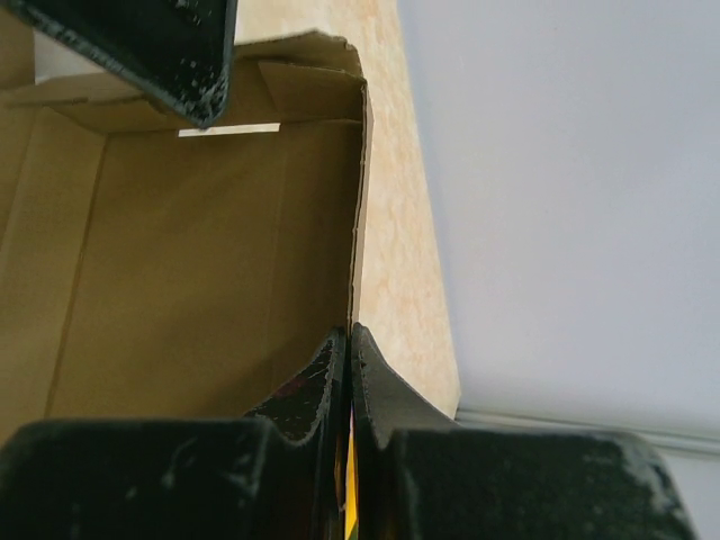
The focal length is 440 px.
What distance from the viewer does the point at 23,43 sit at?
0.580ft

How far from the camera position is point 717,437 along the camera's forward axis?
2.283ft

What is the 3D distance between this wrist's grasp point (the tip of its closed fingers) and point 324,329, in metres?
0.02

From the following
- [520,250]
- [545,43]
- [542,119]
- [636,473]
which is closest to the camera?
[636,473]

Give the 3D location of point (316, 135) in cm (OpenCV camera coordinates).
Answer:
(-1.7, -5.6, 17.8)

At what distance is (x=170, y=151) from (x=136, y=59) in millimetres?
85

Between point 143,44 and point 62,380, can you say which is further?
point 62,380

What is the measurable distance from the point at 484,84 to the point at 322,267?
50.8 cm

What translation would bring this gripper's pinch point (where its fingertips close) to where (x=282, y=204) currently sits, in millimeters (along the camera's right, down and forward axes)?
(-27, -48, 28)

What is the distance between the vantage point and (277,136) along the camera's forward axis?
7.14 inches

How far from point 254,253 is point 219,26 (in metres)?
0.08

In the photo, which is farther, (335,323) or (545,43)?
(545,43)

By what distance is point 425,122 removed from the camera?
0.63 meters

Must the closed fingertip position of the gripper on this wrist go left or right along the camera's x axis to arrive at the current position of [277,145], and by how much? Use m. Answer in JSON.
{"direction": "left", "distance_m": 0.030}

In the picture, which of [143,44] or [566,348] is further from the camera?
[566,348]

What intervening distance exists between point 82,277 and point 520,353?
718 millimetres

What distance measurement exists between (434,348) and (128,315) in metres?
0.56

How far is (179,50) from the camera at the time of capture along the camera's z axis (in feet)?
0.38

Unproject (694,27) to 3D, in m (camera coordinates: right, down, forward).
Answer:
(0.357, -0.262, 0.466)

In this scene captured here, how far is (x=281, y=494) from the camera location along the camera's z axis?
0.116 feet

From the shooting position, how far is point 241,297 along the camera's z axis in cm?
17.2

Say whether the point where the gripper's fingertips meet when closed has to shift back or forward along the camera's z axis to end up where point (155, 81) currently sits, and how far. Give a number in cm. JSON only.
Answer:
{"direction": "back", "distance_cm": 3.1}

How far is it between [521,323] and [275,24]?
59.5 cm

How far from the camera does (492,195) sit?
25.49 inches

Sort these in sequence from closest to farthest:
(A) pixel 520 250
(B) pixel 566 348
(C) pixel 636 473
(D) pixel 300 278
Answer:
(C) pixel 636 473
(D) pixel 300 278
(A) pixel 520 250
(B) pixel 566 348

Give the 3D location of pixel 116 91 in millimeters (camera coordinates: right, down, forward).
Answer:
(-102, -76, 182)

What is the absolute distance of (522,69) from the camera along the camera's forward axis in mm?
549
